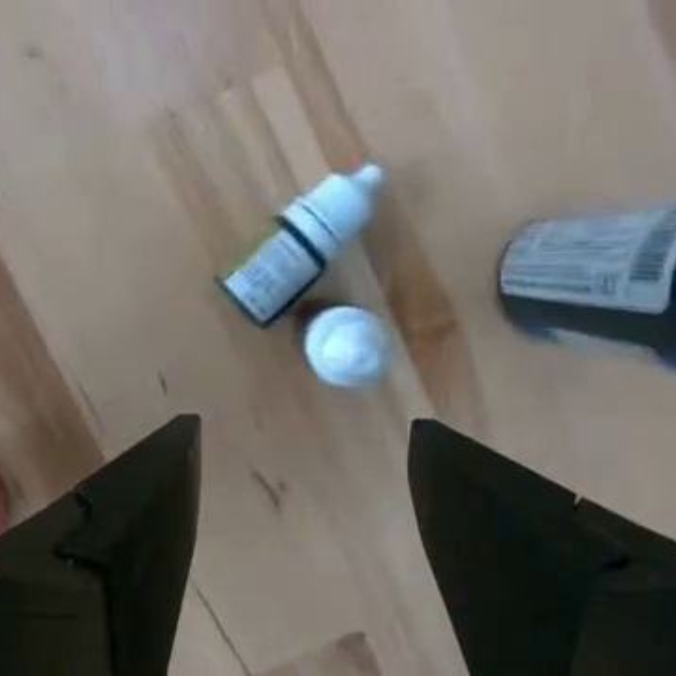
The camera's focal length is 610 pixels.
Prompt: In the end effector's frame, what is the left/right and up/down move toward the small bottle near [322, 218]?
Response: Right by 0.2 inches and up by 1.3 inches

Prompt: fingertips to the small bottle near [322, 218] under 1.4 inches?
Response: No

